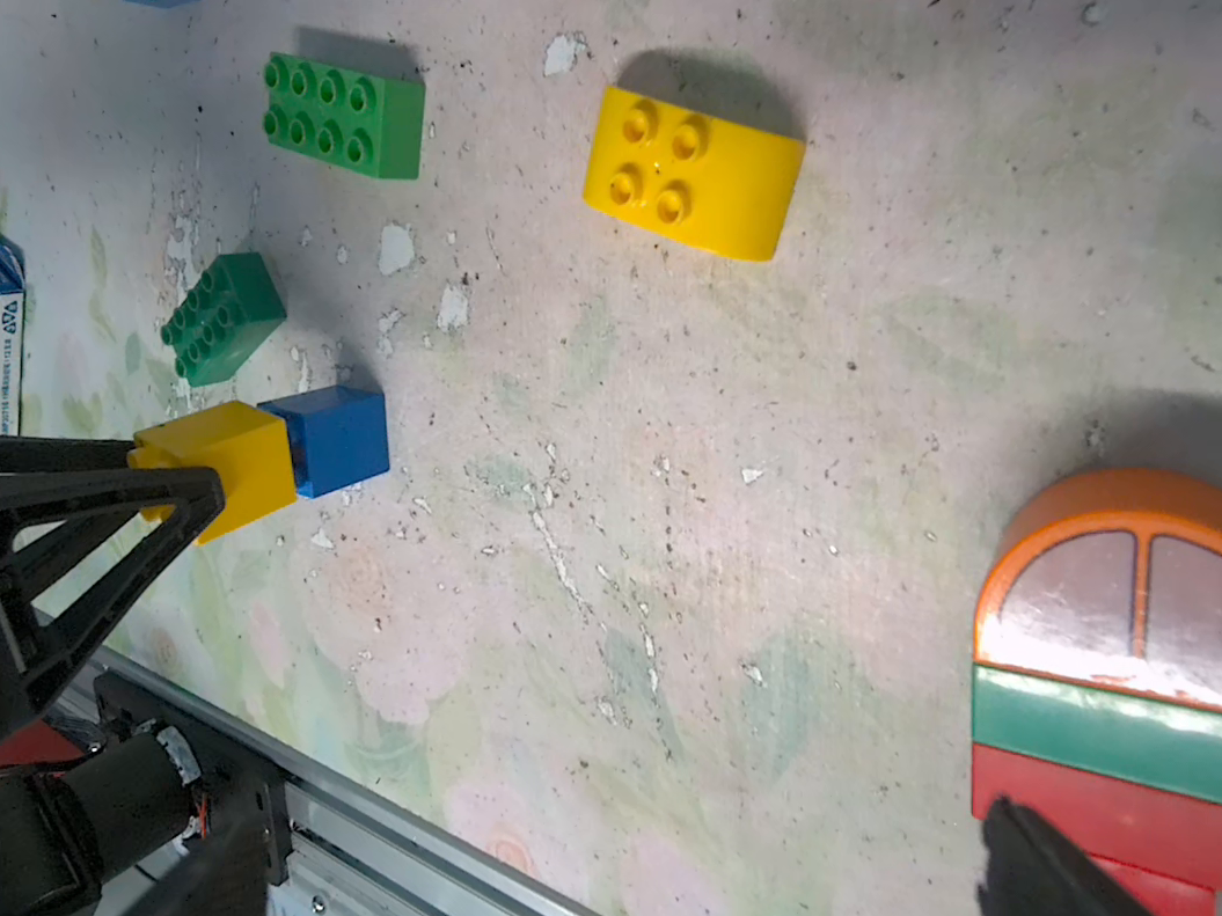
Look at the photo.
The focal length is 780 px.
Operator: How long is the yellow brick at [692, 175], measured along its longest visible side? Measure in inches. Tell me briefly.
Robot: 2.3 inches, roughly.
